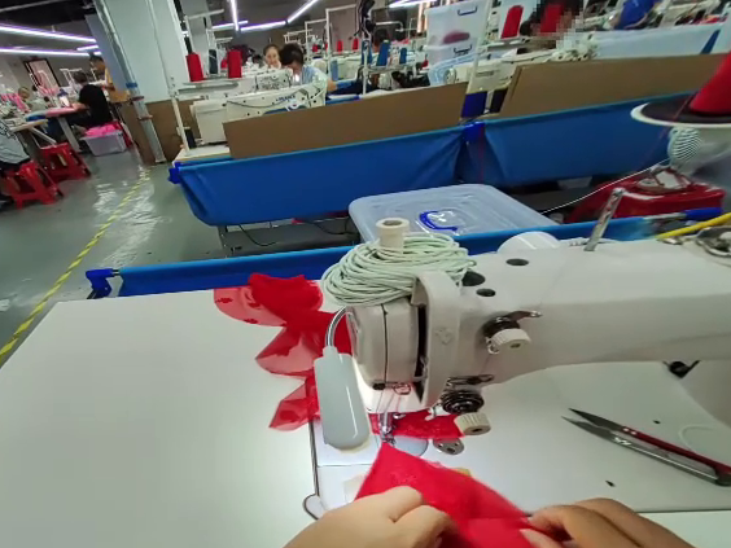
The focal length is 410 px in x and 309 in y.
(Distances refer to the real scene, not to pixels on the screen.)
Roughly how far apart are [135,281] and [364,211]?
787 millimetres

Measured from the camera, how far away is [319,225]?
87.42 inches

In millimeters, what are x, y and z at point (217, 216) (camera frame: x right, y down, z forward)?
(-682, -352, 1848)

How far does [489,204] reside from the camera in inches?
50.95

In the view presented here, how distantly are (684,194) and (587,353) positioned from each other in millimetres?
2085

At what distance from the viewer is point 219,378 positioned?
418 millimetres

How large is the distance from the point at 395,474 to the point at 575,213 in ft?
9.208

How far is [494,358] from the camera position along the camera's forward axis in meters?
0.242

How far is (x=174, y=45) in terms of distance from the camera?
181.06 inches

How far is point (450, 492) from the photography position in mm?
311

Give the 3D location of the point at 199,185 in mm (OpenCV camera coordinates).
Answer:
(-636, -455, 1551)

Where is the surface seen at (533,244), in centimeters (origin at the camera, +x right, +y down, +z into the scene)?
(11.7, -2.6, 35.0)

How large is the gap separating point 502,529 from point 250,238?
81.11 inches

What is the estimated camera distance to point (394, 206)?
4.421 ft

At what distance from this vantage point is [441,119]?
177.1 centimetres

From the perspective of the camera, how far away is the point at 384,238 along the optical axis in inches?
9.32
